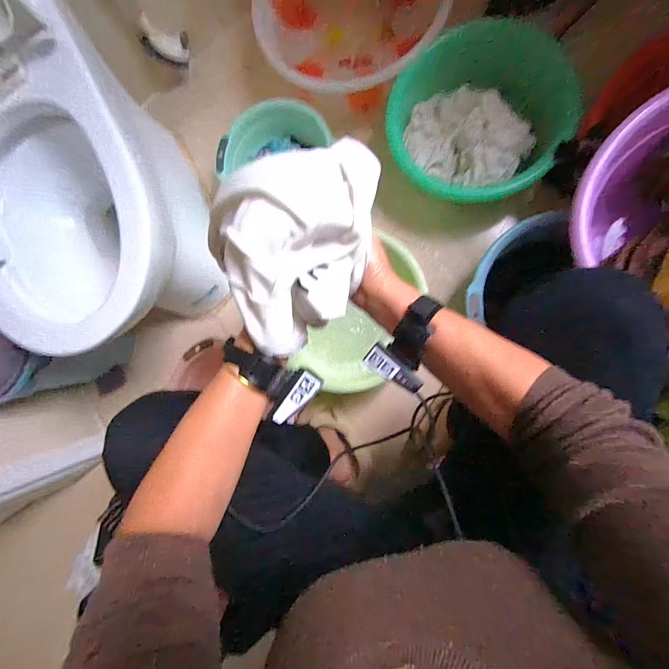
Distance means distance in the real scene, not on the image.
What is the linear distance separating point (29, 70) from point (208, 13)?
465mm

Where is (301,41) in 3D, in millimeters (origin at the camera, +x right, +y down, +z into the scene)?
(-74, -657, 747)

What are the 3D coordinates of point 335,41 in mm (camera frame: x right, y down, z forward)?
(3, -661, 752)

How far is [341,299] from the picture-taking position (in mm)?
345

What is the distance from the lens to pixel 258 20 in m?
0.707

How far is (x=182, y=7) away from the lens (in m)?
0.729

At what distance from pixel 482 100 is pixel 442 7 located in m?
0.211

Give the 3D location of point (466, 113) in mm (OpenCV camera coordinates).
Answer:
(268, -448, 676)

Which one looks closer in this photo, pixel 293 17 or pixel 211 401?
pixel 211 401

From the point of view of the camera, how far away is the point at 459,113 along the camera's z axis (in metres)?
0.682

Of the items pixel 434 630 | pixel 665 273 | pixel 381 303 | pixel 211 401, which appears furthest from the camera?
pixel 665 273

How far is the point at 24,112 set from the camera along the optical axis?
1.754 ft

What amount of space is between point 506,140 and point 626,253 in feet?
0.918

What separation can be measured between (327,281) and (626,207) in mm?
527

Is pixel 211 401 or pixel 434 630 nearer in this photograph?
pixel 434 630

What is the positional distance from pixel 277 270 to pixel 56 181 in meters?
0.608

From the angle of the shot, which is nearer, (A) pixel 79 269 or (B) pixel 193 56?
(A) pixel 79 269

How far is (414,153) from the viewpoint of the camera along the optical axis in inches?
27.43

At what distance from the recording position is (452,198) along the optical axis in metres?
0.687

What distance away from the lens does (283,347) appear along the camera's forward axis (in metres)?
0.350

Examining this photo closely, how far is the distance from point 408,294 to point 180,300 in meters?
0.689

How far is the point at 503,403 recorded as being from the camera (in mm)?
296

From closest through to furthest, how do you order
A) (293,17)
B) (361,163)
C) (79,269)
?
(361,163), (79,269), (293,17)
